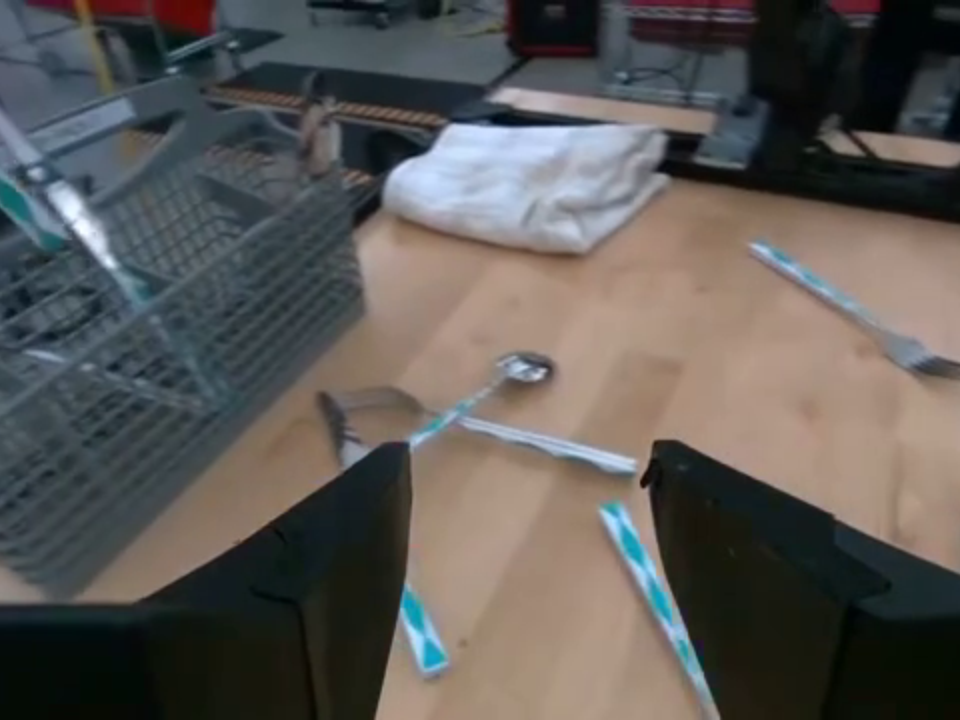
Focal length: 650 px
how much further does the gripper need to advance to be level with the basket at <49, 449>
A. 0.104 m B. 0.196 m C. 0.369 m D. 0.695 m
B
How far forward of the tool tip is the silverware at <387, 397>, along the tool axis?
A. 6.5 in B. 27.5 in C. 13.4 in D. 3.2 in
C
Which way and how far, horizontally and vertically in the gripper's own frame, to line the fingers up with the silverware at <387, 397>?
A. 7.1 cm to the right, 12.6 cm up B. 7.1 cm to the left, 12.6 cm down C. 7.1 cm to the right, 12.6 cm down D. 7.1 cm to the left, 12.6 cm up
B
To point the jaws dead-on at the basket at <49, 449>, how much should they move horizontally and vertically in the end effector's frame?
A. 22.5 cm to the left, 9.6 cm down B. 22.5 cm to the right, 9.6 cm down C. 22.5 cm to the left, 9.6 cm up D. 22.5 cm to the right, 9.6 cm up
A
